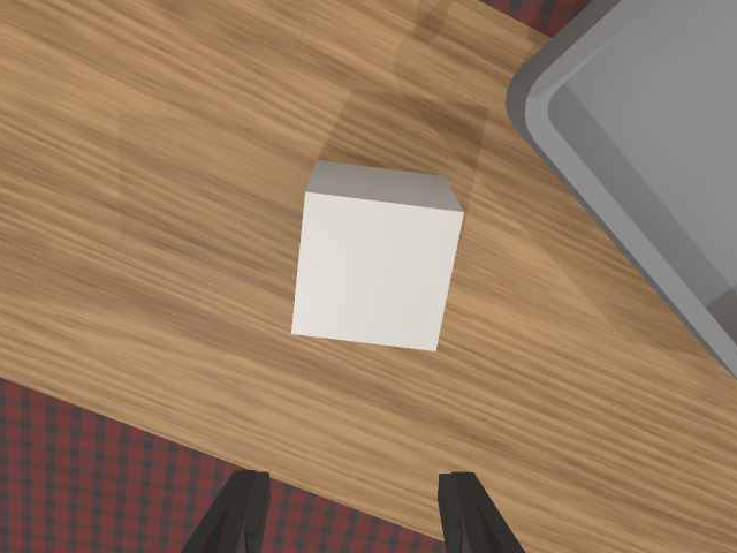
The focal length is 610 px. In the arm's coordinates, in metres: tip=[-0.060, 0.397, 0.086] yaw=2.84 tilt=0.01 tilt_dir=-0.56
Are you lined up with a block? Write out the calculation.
Block: at (375, 256)
Going straight down, the gripper lands at: (358, 286)
Gap right in the picture ≈ 0.006 m
Gap up in the picture ≈ 0.011 m
Picture right, in the arm's axes = (cos(yaw), sin(yaw)) = (cos(2.84), sin(2.84)) = (-0.955, 0.297)
Picture up, in the arm's axes = (-sin(yaw), cos(yaw)) = (-0.297, -0.955)
Move = gap right × picture right + gap up × picture up = 0.006 × (-0.955, 0.297) + 0.011 × (-0.297, -0.955) = (-0.009, -0.009) m
Goal = tip + move = (-0.060, 0.397) + (-0.009, -0.009) = (-0.069, 0.388) m
Length of the move = √((-0.009)² + (-0.009)²) = 0.013 m
Lined up (within 0.02 m)? 0.013 < 0.02, so yes
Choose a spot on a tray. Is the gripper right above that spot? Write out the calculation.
Tray: at (709, 166)
Going straight down, the gripper lands at: (358, 286)
Gap right in the picture ≈ 0.136 m
Gap up in the picture ≈ 0.031 m
Picture right, in the arm's axes = (cos(yaw), sin(yaw)) = (cos(2.84), sin(2.84)) = (-0.955, 0.297)
Picture up, in the arm's axes = (-sin(yaw), cos(yaw)) = (-0.297, -0.955)
Move = gap right × picture right + gap up × picture up = 0.136 × (-0.955, 0.297) + 0.031 × (-0.297, -0.955) = (-0.139, 0.011) m
Goal = tip + move = (-0.060, 0.397) + (-0.139, 0.011) = (-0.199, 0.408) m
Length of the move = √((-0.139)² + 0.011²) = 0.139 m
Lined up (within 0.02 m)? 0.139 ≥ 0.02, so no
